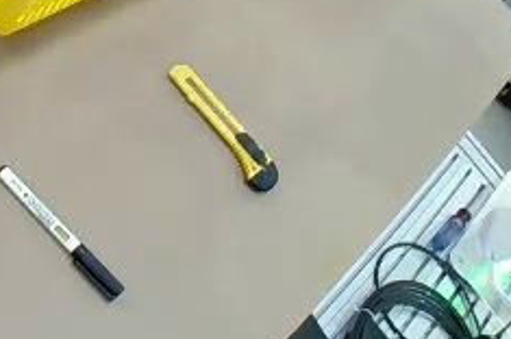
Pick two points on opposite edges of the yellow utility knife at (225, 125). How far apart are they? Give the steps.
Actual size ≈ 14.1 cm
Edges: (182, 65), (270, 187)
Apparent size = √((270 - 182)² + (187 - 65)²) = 150 px
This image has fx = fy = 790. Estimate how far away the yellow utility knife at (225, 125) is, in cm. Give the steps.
Distance from the camera = focal length · actual size / apparent size = 790 · 14.1 / 150 = 74.3 cm
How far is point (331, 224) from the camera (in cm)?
73.4
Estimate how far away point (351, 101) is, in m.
0.827
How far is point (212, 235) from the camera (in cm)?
67.5
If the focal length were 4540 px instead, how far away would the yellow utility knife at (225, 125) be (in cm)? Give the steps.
Distance from the camera = focal length · actual size / apparent size = 4540 · 14.1 / 150 = 426.8 cm
